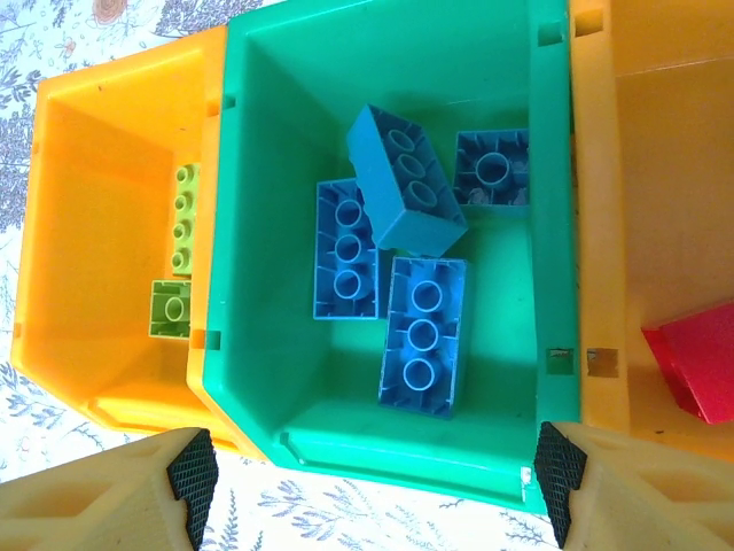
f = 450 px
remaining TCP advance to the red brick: 4.2 cm
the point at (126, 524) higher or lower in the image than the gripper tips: lower
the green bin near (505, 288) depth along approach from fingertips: 10.2 cm
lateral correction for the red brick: right
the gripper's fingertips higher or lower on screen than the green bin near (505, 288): lower
